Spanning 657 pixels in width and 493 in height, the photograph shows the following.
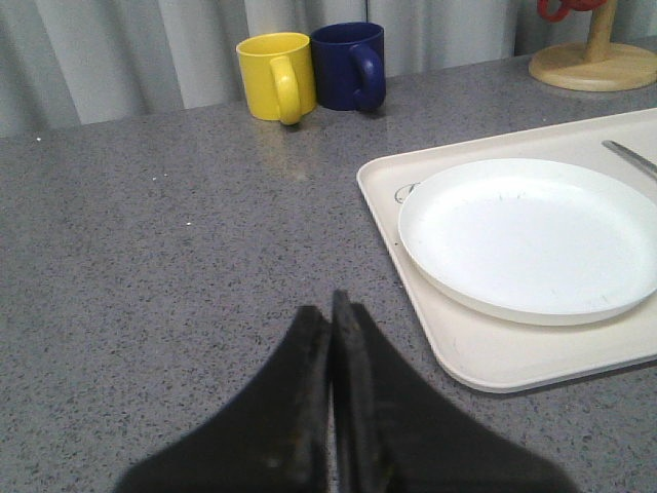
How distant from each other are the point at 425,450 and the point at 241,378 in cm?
25.8

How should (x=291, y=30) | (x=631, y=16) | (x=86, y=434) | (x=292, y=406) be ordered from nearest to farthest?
(x=292, y=406) < (x=86, y=434) < (x=291, y=30) < (x=631, y=16)

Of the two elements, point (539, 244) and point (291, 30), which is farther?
point (291, 30)

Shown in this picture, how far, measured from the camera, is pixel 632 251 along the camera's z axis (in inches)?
13.96

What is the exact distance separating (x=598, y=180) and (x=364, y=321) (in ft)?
1.22

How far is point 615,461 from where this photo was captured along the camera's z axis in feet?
0.80

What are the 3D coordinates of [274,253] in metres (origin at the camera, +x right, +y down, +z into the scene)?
(-0.044, 0.024, 0.402)

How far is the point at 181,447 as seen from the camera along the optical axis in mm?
64

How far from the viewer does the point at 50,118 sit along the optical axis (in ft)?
2.30

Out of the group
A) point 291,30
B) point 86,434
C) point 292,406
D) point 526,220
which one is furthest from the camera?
point 291,30

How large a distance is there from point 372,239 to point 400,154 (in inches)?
4.70

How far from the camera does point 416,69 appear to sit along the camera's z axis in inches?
27.89

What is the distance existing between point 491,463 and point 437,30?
697 millimetres

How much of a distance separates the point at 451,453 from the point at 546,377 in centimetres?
24.2

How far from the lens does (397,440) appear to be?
2.59 inches

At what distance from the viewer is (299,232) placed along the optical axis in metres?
0.42

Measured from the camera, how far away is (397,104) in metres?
0.62

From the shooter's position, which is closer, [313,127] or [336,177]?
[336,177]

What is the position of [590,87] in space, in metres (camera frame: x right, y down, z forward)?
(0.300, -0.156, 0.584)

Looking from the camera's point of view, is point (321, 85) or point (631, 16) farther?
point (631, 16)

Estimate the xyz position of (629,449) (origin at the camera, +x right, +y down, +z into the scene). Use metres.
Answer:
(0.146, 0.110, 0.247)

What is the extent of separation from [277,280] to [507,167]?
224 mm

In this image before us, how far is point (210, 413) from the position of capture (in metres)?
0.29
